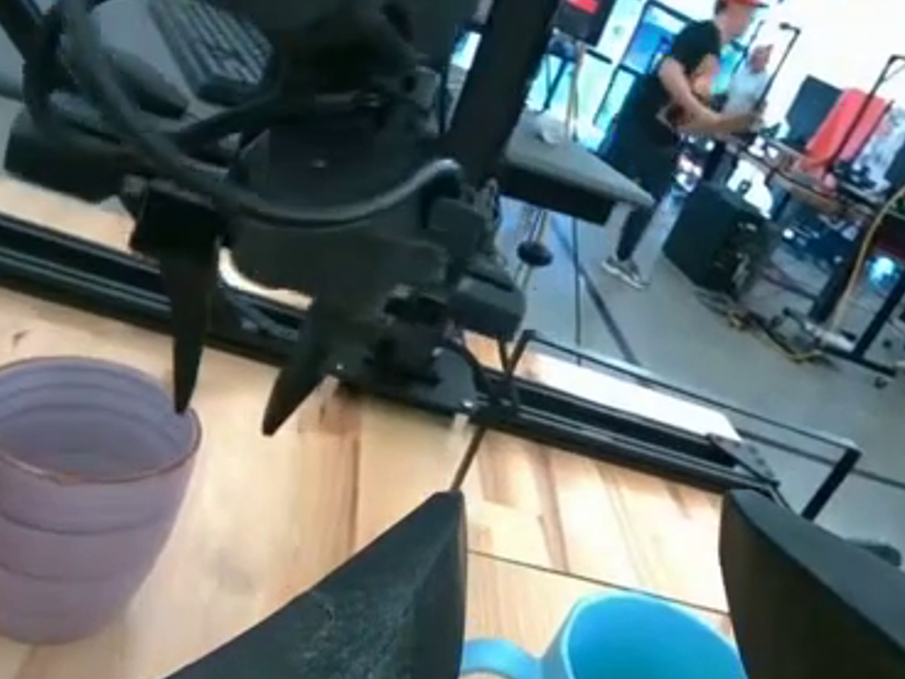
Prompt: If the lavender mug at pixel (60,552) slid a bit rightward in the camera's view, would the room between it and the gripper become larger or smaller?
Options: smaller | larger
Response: smaller

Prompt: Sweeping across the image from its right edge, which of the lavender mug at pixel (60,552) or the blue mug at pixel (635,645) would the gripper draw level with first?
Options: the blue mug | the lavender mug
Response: the blue mug

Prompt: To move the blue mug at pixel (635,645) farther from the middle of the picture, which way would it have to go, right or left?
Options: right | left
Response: right

